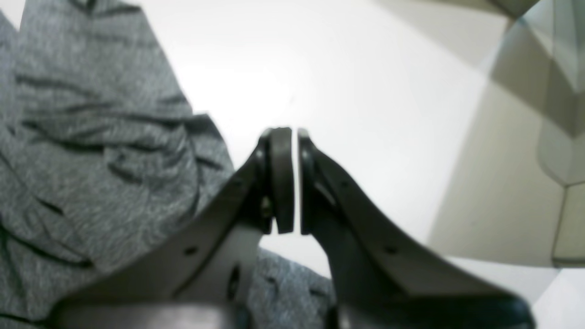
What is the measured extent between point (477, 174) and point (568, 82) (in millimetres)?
249

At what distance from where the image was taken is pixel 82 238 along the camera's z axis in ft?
0.673

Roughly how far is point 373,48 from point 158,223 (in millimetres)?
312

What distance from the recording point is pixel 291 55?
29.1 centimetres

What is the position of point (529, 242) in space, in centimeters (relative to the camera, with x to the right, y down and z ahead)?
(27.8, 9.2, 29.0)

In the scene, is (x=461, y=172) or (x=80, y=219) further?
(x=461, y=172)

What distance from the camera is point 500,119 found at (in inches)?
12.90

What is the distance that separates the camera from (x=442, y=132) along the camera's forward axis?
1.000ft

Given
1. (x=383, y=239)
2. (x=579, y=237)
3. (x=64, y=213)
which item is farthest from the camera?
(x=579, y=237)

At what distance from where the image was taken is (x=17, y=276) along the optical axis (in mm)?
198

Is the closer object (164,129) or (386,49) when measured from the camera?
(164,129)

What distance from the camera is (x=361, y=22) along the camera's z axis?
1.061 feet

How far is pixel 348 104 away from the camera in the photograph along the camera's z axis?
0.948ft

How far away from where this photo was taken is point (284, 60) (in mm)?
287

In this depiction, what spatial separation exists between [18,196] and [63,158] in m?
0.044

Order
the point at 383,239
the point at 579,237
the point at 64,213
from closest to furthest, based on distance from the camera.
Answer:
the point at 383,239
the point at 64,213
the point at 579,237

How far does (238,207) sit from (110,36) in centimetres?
28.9

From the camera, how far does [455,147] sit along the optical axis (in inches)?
11.93

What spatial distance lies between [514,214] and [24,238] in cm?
49.2

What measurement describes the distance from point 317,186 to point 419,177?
236 millimetres

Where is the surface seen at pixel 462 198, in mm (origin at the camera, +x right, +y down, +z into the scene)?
(195, 39, 287)

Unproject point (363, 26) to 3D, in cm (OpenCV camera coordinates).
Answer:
(9.1, -17.9, 32.3)
